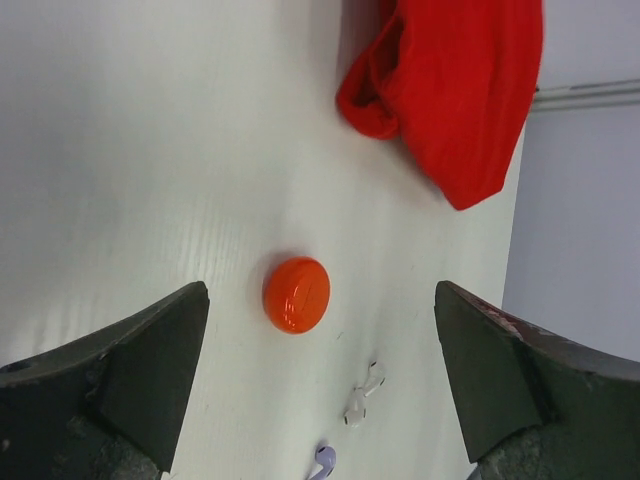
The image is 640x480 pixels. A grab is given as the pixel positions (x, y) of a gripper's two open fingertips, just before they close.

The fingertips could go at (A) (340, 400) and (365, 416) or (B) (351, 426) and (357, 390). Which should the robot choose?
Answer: A

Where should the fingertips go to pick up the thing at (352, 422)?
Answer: [[344, 392], [362, 427]]

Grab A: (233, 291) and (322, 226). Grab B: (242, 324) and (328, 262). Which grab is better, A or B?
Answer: B

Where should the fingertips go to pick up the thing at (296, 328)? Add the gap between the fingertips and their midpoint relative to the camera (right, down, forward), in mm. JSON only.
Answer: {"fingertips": [[275, 347], [305, 240]], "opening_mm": 70, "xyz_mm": [-23, 34, 249]}

